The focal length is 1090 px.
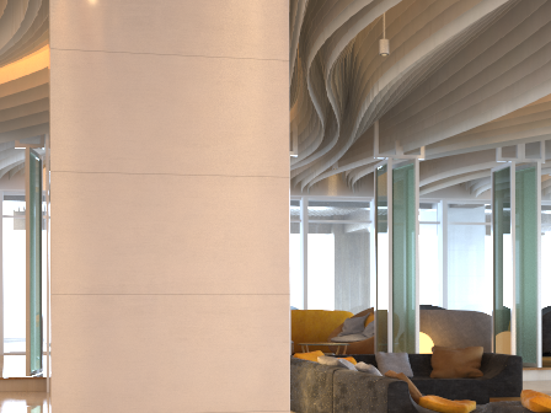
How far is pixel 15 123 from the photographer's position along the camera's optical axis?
15.1m

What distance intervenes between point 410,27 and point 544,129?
5.31 m

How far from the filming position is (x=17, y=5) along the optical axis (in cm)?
932

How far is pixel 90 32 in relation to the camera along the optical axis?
18.8ft

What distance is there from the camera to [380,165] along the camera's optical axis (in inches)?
666

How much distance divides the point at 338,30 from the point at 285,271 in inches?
183

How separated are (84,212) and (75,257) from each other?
238 mm

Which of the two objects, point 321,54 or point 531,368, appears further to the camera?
point 531,368

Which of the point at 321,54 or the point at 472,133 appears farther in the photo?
the point at 472,133

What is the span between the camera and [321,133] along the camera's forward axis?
1547 centimetres

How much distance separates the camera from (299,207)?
2368 centimetres

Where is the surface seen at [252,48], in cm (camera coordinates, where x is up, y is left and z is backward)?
(83, 12, -590)

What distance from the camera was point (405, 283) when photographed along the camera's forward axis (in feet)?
55.0

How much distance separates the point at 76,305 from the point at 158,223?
1.96 feet

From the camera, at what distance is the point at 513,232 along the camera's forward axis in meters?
16.7

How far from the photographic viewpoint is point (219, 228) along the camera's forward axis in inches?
227

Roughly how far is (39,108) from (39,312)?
133 inches

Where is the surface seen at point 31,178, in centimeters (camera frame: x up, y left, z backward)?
(38, 344, -1556)

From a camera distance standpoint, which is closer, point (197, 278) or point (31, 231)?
point (197, 278)

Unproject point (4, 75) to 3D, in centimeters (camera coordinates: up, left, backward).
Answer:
(159, 331, -1361)

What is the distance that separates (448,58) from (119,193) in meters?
7.75

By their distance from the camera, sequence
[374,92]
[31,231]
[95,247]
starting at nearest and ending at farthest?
1. [95,247]
2. [374,92]
3. [31,231]

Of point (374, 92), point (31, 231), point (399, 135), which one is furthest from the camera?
point (399, 135)
